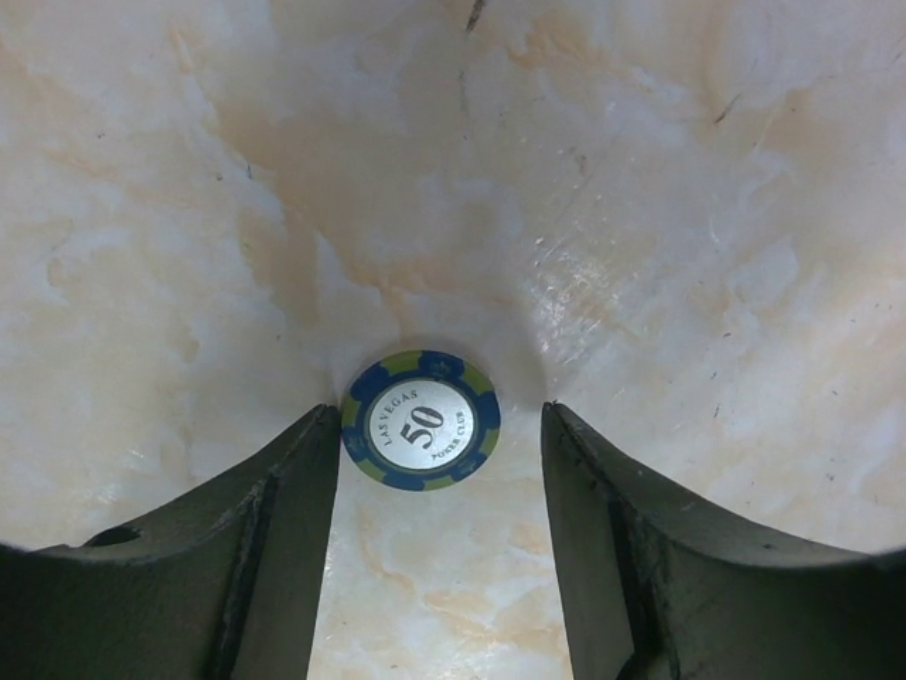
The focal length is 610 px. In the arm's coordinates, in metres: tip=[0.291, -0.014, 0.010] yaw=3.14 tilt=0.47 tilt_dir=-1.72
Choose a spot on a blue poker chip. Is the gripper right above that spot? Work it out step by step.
Blue poker chip: at (418, 407)
Spot straight below the gripper: (438, 417)
Error right in the picture ≈ -0.005 m
Error up in the picture ≈ 0.004 m
Picture right, in the arm's axes = (cos(yaw), sin(yaw)) = (cos(3.14), sin(3.14)) = (-1.000, 0.002)
Picture up, in the arm's axes = (-sin(yaw), cos(yaw)) = (-0.002, -1.000)
Move = error right * picture right + error up * picture up = -0.005 * (-1.000, 0.002) + 0.004 * (-0.002, -1.000) = (0.005, -0.004) m
Target = tip + move = (0.291, -0.014) + (0.005, -0.004) = (0.296, -0.018) m
Distance to move = sqrt(0.005^2 + (-0.004)^2) = 0.006 m
Lined up (within 0.02 m)? 0.006 < 0.02, so yes
